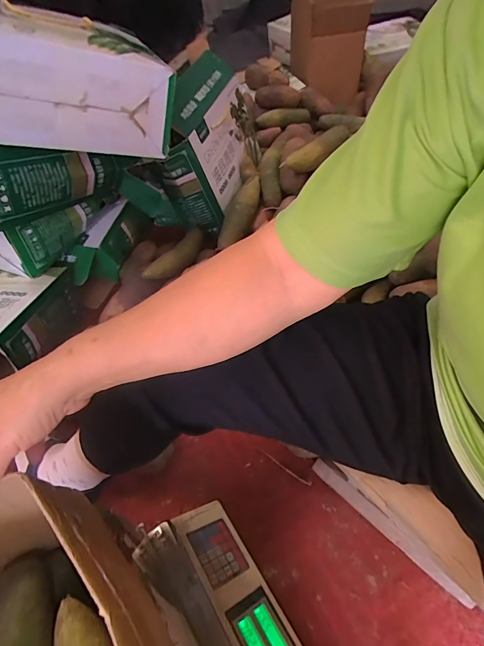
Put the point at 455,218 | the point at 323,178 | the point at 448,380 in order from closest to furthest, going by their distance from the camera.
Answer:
the point at 455,218 < the point at 323,178 < the point at 448,380

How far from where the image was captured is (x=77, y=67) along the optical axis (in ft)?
1.694

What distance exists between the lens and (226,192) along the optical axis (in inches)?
35.85

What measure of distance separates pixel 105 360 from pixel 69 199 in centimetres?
55.5

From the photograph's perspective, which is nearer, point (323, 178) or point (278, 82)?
point (323, 178)

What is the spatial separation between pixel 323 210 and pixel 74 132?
1.676ft

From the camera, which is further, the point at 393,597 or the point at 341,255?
the point at 393,597

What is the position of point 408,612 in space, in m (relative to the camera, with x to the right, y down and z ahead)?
(0.229, 0.400, 0.501)

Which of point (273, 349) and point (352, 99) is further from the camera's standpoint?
point (352, 99)

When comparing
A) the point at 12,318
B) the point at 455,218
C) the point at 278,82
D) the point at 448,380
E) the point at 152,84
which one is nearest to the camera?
the point at 455,218

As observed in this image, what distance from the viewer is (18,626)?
12.30 inches

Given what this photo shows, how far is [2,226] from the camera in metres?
0.639

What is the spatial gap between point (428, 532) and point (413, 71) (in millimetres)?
425

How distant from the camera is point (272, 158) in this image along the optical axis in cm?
89.3

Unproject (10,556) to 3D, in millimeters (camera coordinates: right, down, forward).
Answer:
(-234, 236, 367)

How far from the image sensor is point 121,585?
28.0cm

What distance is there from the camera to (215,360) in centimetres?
30.0

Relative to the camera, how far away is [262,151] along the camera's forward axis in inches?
43.84

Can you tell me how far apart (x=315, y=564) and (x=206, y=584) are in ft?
0.570

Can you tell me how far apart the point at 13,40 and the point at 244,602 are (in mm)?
826

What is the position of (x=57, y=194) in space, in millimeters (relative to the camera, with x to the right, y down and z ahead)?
(-339, -236, 666)

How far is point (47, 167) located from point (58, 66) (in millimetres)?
169

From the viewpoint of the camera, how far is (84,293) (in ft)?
2.810
